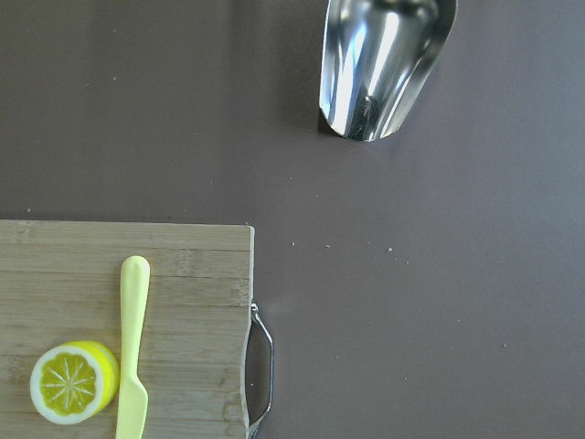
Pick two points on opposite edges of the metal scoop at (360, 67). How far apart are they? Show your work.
Real size ≈ 8.6 cm
Opposite edges: (320, 65), (430, 72)
Apparent size = √((430 - 320)² + (72 - 65)²) = 110 px
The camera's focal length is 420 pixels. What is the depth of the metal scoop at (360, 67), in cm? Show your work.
Distance = focal length × real size / apparent size = 420 × 8.6 / 110 = 32.8 cm
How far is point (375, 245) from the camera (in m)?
0.354
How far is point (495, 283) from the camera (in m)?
0.351
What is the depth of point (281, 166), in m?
0.359
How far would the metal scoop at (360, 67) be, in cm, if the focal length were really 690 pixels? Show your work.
Distance = focal length × real size / apparent size = 690 × 8.6 / 110 = 53.9 cm
